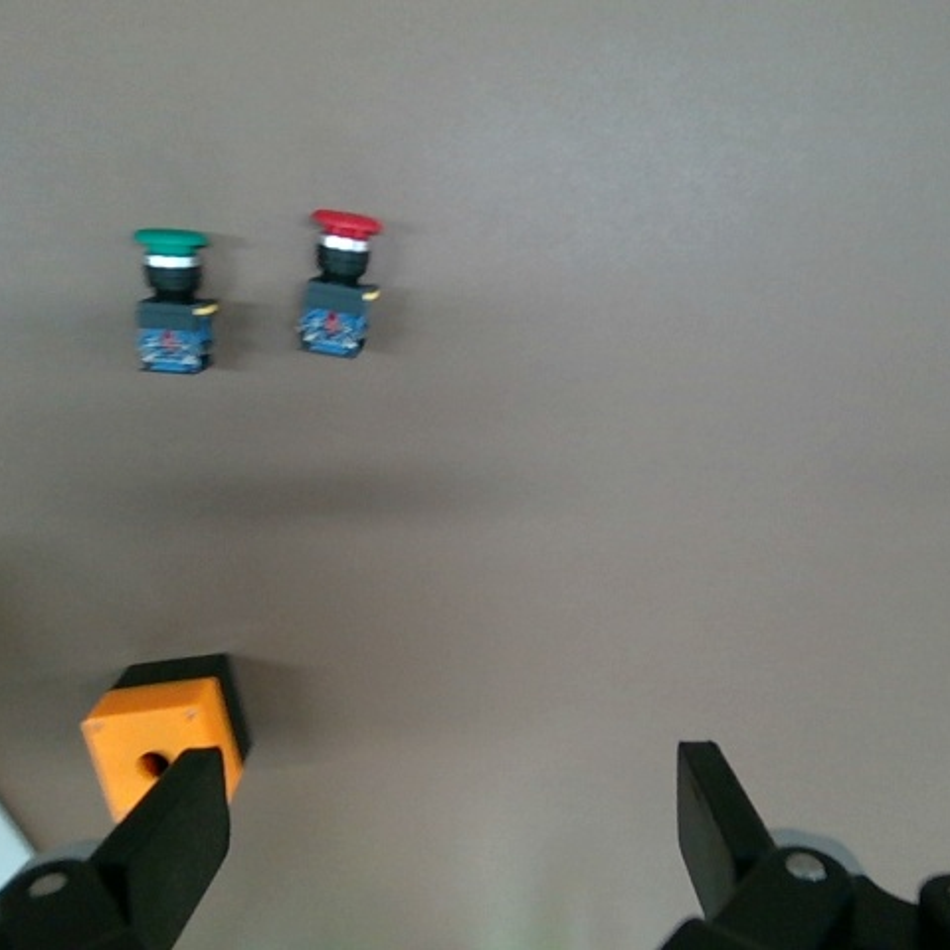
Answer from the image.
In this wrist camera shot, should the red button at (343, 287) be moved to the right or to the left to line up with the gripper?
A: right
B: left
A: right
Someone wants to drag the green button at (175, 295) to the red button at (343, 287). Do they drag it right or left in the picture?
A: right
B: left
A: right
